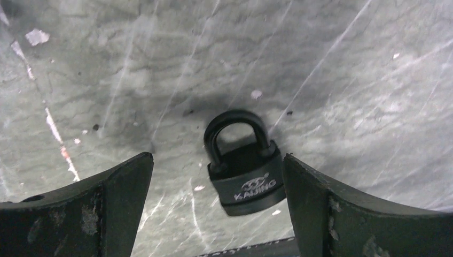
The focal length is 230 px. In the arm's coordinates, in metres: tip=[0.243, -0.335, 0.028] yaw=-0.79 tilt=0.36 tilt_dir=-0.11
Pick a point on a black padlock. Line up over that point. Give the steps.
Black padlock: pixel (245, 182)
Spot straight below the gripper: (213, 149)
Offset right in the image ≈ 0.018 m
Offset up in the image ≈ -0.021 m
Image right, in the arm's axes = (cos(yaw), sin(yaw)) = (cos(-0.79), sin(-0.79)) = (0.704, -0.710)
Image up, in the arm's axes = (-sin(yaw), cos(yaw)) = (0.710, 0.704)
Move = offset right × image right + offset up × image up = 0.018 × (0.704, -0.710) + (-0.021) × (0.710, 0.704) = (-0.002, -0.028) m
Target = tip + move = (0.243, -0.335) + (-0.002, -0.028) = (0.241, -0.363) m
Distance to move = √((-0.002)² + (-0.028)²) = 0.028 m
Already lined up (within 0.02 m)? 0.028 ≥ 0.02, so no
